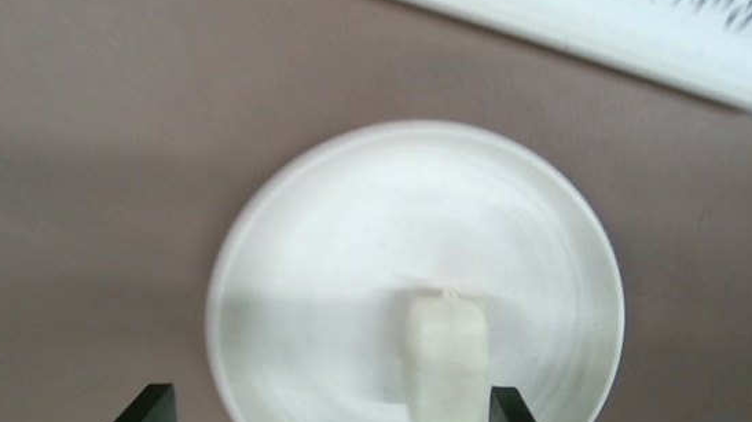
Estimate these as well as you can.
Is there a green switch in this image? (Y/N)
N
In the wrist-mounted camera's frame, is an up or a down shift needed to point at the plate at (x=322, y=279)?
up
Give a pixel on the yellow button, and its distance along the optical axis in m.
The camera can't see the yellow button from here.
